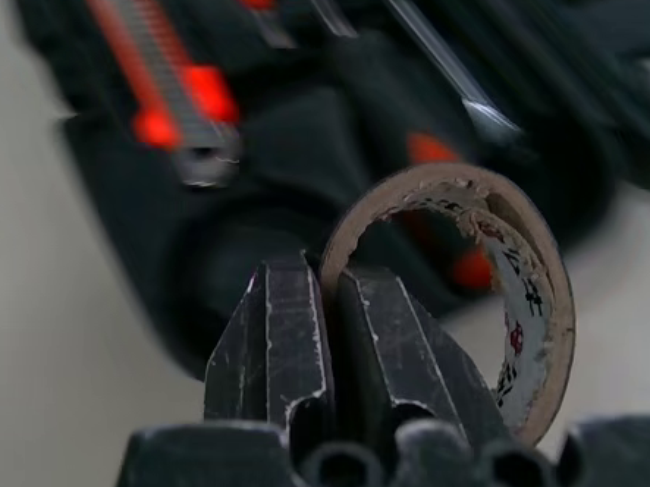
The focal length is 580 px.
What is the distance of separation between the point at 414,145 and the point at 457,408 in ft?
0.398

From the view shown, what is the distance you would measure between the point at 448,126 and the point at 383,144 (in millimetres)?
21

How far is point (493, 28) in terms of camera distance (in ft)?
0.635

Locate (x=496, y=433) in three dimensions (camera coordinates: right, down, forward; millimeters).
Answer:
(19, 21, 65)

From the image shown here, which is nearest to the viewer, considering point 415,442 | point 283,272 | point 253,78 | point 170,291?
point 415,442

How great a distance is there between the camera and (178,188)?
6.90 inches

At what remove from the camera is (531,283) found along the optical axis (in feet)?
0.362

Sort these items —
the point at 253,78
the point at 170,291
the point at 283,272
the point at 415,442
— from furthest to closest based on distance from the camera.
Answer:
the point at 253,78, the point at 170,291, the point at 283,272, the point at 415,442

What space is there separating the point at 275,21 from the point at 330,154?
58mm

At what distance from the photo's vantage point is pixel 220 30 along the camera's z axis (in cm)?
19.8

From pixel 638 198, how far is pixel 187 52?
0.508ft

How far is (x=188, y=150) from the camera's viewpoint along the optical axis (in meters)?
0.181

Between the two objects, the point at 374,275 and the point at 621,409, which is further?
the point at 621,409

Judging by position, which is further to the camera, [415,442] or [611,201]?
[611,201]

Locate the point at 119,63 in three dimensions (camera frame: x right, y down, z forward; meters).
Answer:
(-0.069, -0.061, 0.193)

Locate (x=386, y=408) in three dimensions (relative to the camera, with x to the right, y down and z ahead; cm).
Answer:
(0.7, 1.8, 6.4)

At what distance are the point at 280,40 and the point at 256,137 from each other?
0.040 metres

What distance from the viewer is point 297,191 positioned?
17.5 centimetres

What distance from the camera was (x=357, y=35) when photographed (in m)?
0.194

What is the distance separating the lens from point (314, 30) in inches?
7.94

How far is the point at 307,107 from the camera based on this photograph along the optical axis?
185 mm

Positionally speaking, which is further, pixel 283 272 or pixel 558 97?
pixel 558 97
